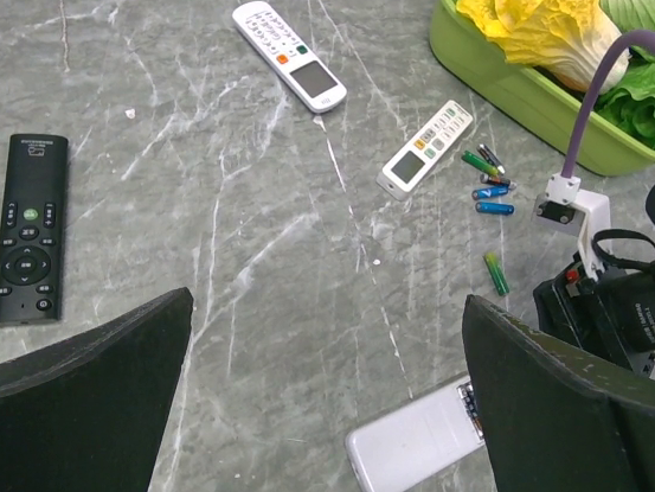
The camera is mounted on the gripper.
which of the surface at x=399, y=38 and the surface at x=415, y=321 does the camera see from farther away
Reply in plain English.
My answer is the surface at x=399, y=38.
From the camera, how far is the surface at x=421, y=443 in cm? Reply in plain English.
Around 35.3 centimetres.
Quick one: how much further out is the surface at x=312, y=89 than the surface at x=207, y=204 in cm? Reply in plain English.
by 6.1 centimetres
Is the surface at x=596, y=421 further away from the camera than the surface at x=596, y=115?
Nope.
